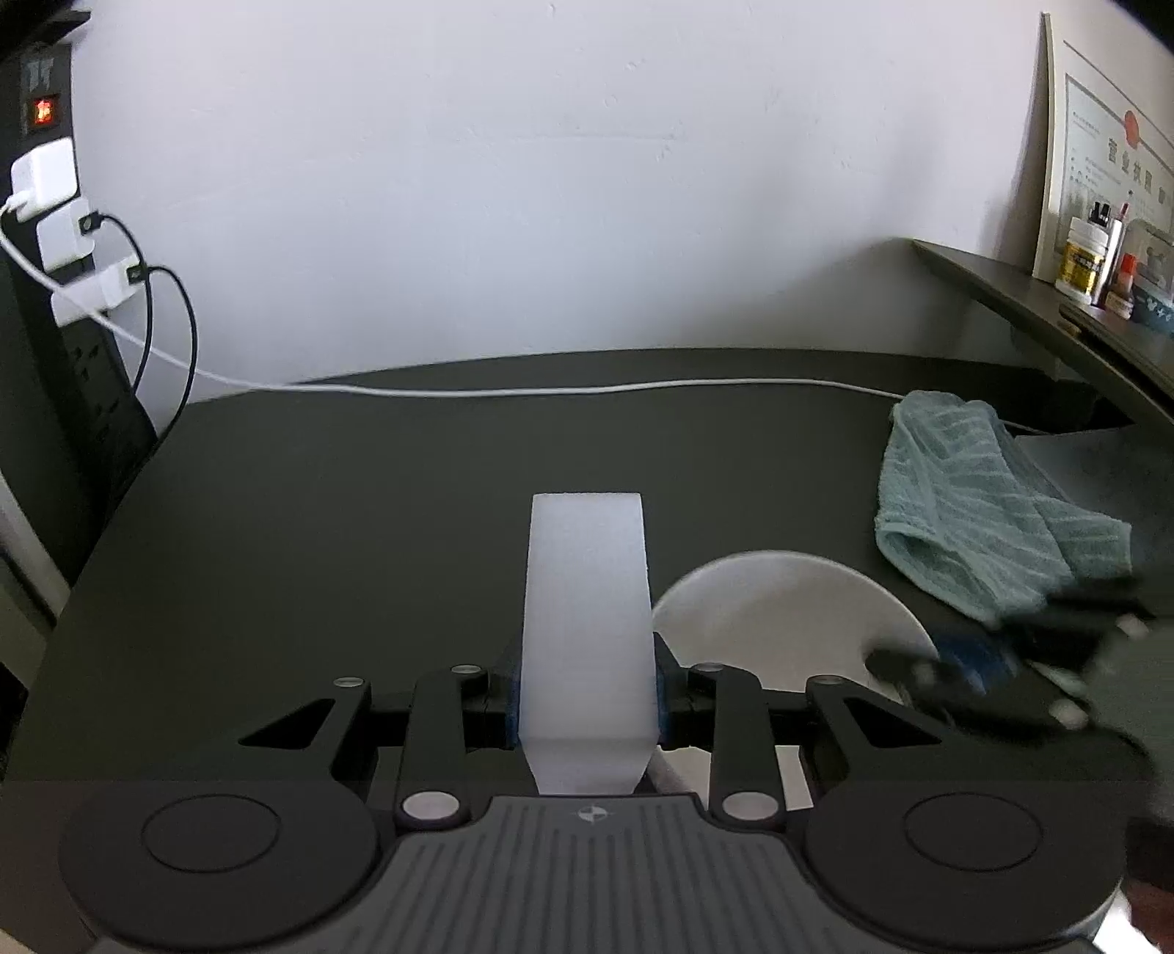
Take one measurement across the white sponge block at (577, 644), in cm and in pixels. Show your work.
Physical size ≈ 3.0 cm
Edges: (522, 645), (653, 643)
Apparent size = √((653 - 522)² + (645 - 643)²) = 131 px
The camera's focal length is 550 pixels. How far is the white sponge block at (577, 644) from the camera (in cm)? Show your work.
Distance = focal length · physical size / apparent size = 550 · 3.0 / 131 = 12.6 cm
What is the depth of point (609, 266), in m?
0.408
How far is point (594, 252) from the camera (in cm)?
39.9
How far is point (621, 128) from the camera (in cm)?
33.6
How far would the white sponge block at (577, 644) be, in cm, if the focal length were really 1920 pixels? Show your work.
Distance = focal length · physical size / apparent size = 1920 · 3.0 / 131 = 44.0 cm
